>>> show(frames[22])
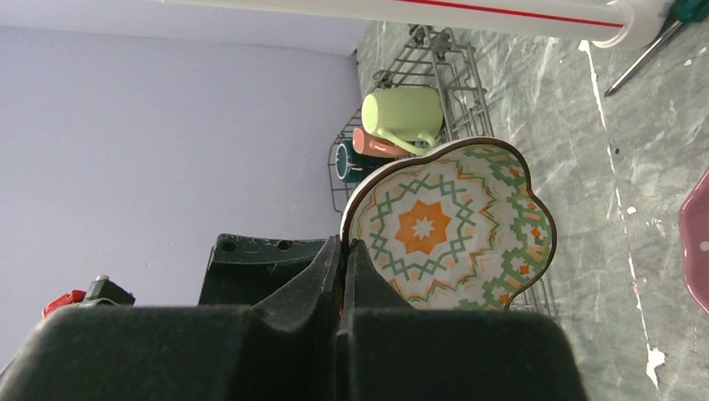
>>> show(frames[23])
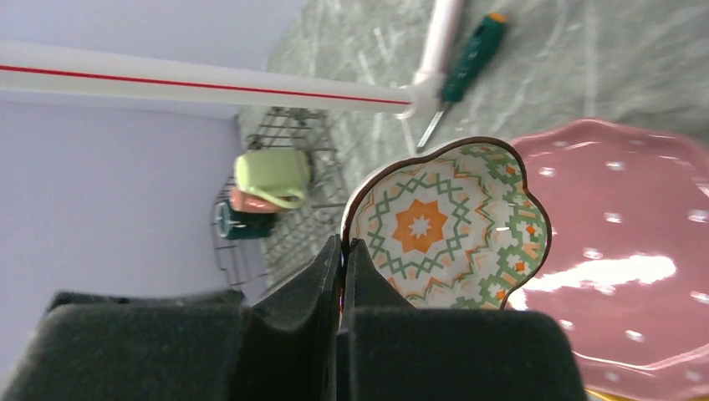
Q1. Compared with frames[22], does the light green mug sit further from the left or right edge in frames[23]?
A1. Right.

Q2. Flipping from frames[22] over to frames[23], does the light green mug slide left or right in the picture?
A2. Left.

